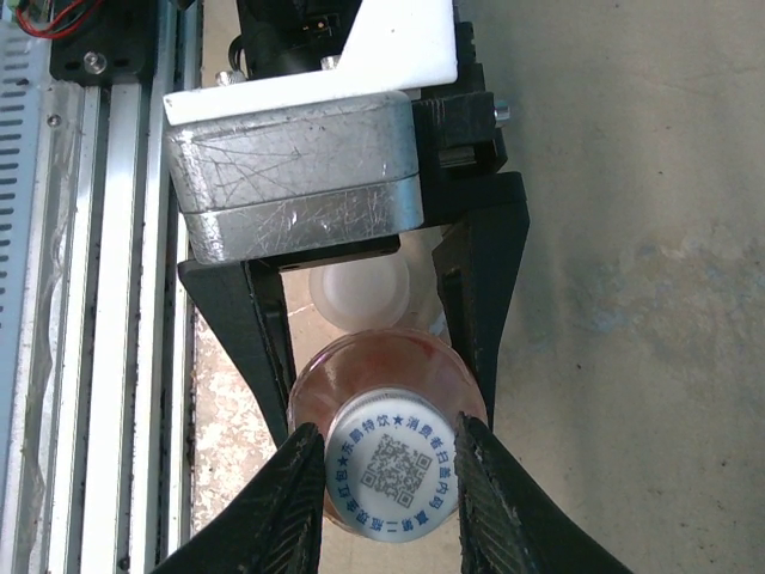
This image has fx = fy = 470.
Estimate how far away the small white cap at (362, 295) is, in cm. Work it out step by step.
Actual span ≈ 5.9 cm
Edges: (315, 304), (409, 287)
Apparent span = √((409 - 315)² + (304 - 287)²) = 96 px
Depth = focal length × actual span / apparent span = 470 × 5.9 / 96 = 28.9 cm
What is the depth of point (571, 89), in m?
0.314
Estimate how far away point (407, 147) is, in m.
0.077
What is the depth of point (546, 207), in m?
0.300
